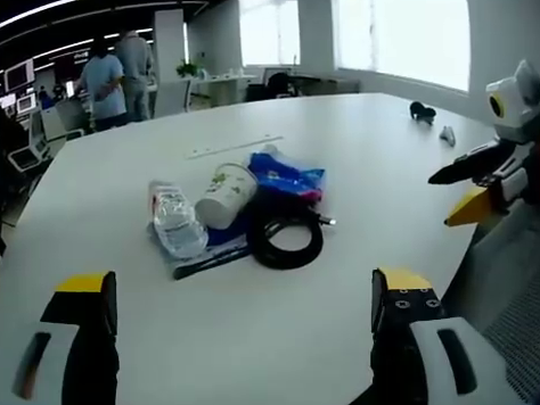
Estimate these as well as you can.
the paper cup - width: 5.3cm.
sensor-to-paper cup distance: 32.2cm.
